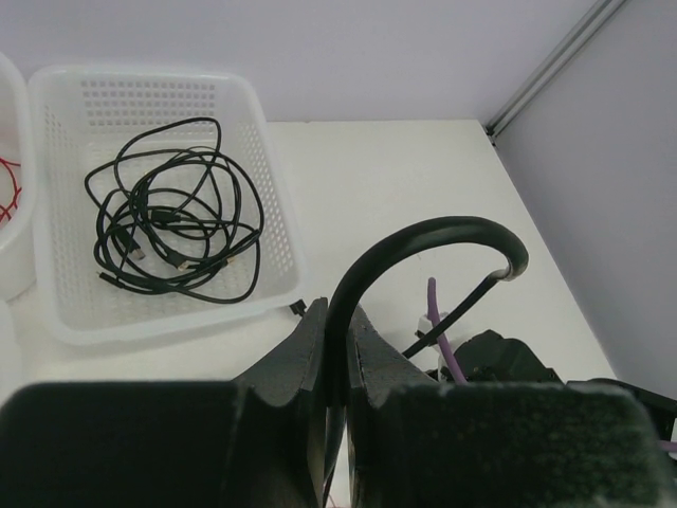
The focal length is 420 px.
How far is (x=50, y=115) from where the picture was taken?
479mm

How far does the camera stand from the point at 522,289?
2.372 ft

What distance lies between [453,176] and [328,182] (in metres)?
0.260

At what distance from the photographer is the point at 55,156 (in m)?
0.468

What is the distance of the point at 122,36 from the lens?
0.486m

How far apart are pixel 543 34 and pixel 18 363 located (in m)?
0.891

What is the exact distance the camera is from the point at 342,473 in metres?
0.497

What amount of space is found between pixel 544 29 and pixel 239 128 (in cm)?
55.0

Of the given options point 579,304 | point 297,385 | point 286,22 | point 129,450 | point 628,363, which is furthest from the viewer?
point 579,304

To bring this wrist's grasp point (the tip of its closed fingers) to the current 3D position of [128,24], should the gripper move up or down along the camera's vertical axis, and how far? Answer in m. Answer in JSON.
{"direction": "up", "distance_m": 0.290}

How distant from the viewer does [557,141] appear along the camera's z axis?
0.813m

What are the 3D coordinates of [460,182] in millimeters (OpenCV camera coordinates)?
(229, -149, 791)

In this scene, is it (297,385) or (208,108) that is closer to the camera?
(297,385)

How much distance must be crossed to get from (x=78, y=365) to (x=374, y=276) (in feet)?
1.559

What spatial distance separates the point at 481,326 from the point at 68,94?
657mm

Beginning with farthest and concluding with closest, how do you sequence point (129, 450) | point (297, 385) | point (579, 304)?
point (579, 304) > point (297, 385) > point (129, 450)

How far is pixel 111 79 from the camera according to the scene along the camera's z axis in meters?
0.513

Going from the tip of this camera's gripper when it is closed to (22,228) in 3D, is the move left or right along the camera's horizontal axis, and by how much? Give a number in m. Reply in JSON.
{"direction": "left", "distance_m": 0.279}

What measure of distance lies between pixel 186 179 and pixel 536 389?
61.6 cm

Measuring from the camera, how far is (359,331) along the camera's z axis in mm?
108

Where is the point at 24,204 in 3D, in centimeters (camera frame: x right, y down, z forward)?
(-28.5, -5.0, 37.0)

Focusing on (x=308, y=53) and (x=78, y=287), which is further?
(x=308, y=53)

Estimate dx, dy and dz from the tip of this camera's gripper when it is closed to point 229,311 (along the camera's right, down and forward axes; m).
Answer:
(-0.114, 0.036, 0.281)

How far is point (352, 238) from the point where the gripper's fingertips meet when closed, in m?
0.503

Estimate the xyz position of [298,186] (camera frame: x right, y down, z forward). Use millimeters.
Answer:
(-66, -117, 659)

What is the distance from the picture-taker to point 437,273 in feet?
2.220

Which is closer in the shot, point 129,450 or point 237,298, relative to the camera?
point 129,450
